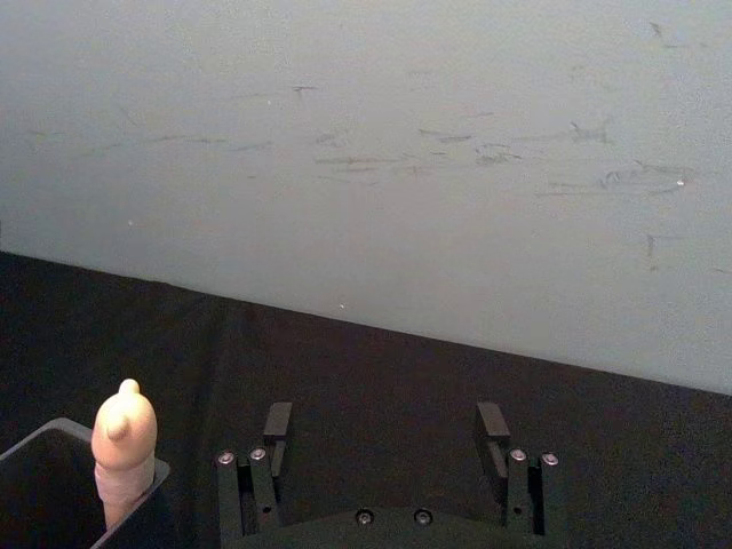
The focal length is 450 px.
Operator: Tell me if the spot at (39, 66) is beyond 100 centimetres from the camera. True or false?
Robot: false
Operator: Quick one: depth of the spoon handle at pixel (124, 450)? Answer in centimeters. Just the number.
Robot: 12.3
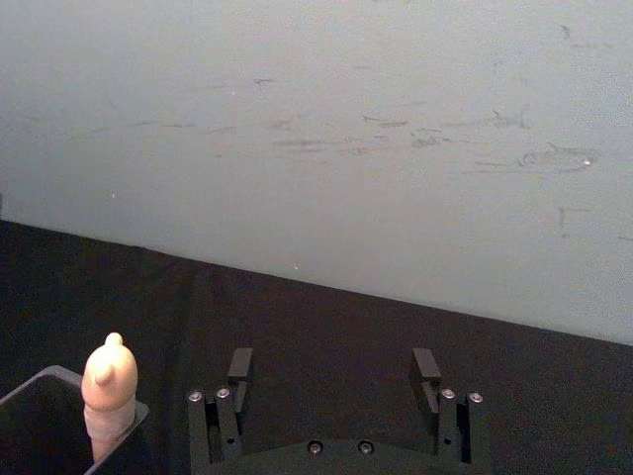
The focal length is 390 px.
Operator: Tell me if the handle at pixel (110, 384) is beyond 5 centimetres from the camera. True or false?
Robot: true
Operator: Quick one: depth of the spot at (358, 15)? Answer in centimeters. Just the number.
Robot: 31.1
